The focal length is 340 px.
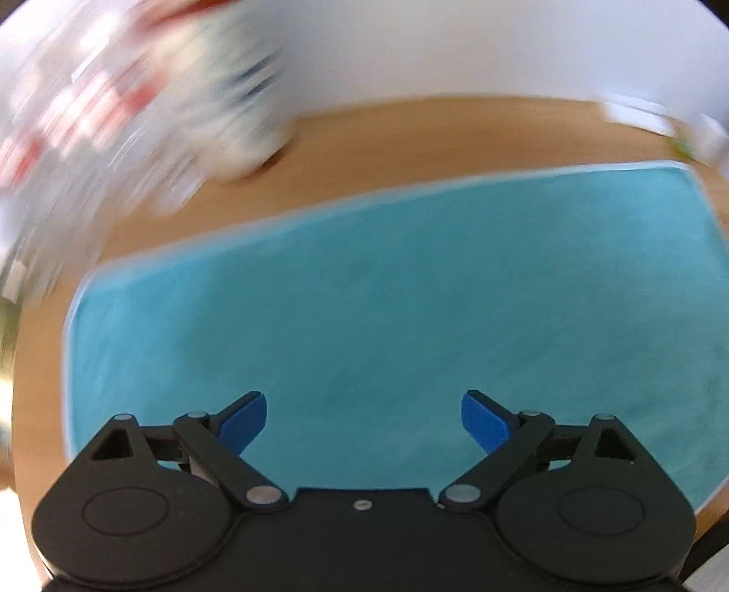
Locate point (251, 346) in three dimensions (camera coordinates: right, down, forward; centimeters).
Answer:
(-7.6, 2.3, 21.7)

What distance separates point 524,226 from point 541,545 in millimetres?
238

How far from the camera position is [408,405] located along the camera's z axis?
0.197 meters

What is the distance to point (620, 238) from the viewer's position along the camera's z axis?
0.227 m

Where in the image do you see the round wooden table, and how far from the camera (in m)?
(410, 132), 0.291 m

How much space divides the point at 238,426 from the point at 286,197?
0.721 feet

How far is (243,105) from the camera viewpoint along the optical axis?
0.263 metres

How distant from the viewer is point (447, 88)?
1.001ft

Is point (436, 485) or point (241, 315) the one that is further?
point (241, 315)

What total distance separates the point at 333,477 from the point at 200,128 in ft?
1.011

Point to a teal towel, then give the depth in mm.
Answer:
[387,296], 223 mm

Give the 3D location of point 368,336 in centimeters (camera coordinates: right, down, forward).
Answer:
(0.1, 1.5, 21.4)

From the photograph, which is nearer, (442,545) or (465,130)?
(442,545)

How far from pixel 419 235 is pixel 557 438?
0.599 feet

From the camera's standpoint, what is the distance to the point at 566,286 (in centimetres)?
21.6

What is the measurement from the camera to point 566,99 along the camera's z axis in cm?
31.1

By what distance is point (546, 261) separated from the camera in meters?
0.223

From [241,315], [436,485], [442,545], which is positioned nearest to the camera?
[442,545]

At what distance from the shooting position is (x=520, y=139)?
281mm
